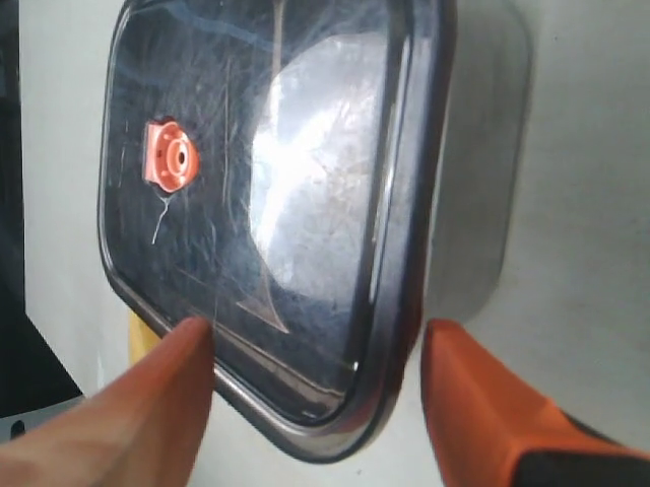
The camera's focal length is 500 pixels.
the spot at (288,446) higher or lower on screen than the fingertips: lower
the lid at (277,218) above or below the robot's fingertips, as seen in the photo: above
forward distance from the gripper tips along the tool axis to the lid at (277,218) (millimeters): 44
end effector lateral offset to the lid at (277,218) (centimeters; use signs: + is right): -1.3
